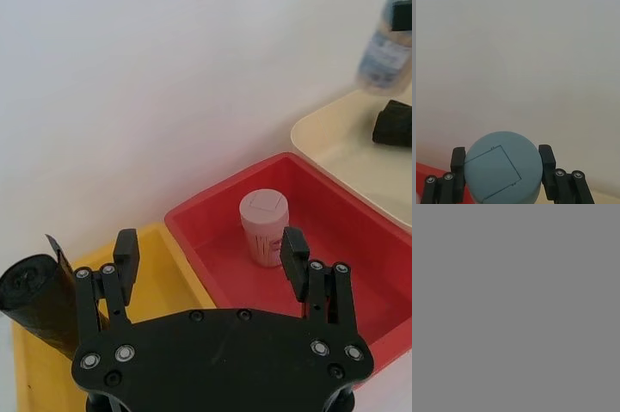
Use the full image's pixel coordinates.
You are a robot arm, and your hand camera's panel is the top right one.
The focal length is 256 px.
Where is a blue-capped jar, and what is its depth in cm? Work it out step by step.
Position in the image: (500, 170)
Edge pixels: (465, 170), (542, 168)
Apparent span = √((542 − 465)² + (170 − 168)²) = 77 px
True span ≈ 4.6 cm
Depth = focal length × true span / apparent span = 256 × 4.6 / 77 = 15.3 cm
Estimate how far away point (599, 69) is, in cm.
25.9
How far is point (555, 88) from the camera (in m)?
0.30
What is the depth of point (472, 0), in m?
0.30
